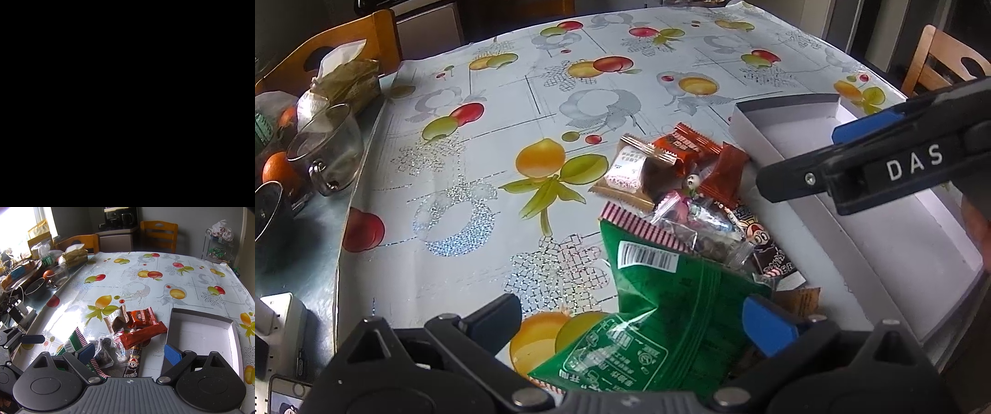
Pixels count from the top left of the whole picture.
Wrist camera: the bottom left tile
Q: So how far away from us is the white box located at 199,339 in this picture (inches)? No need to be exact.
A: Looks like 10in.
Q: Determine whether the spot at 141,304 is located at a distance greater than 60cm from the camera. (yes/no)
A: no
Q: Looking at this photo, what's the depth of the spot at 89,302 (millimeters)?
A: That's 387mm.
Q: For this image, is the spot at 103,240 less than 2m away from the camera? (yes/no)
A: yes
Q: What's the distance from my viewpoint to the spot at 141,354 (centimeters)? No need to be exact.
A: Roughly 25cm from the viewpoint.
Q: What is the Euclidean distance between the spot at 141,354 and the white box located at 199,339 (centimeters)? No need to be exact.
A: That's roughly 15cm.
